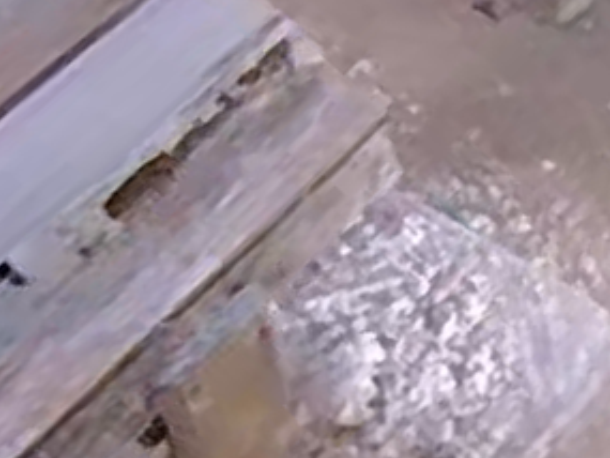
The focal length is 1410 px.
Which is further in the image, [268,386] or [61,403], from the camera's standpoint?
[268,386]

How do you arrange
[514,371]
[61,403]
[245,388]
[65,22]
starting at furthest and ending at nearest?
1. [514,371]
2. [65,22]
3. [245,388]
4. [61,403]

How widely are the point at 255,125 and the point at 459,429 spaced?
86.3cm

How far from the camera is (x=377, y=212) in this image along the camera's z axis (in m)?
2.15

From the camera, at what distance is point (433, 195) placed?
7.221 ft

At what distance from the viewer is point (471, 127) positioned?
7.666ft

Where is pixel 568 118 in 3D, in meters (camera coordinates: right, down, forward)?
(0.425, -0.178, 2.252)

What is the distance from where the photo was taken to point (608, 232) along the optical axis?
2.13m

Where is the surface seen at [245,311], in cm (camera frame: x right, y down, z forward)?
(-4.7, 6.5, 111.3)

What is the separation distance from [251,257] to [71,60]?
23.0cm

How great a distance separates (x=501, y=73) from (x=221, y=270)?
140.7 centimetres

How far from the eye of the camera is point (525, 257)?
2.12 m

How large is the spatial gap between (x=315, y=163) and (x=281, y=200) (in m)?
0.05

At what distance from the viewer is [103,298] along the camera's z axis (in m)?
1.09

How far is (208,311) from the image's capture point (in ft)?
3.59

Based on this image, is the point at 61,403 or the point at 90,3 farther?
the point at 90,3

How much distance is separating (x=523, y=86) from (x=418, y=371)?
62.3 cm

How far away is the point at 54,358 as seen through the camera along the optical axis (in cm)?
106.4

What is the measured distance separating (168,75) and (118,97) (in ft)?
0.14

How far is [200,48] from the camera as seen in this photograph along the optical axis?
3.867 feet

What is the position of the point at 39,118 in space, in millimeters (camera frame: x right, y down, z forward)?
(-212, -88, 1148)

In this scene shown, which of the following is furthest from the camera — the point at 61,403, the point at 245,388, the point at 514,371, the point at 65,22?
the point at 514,371
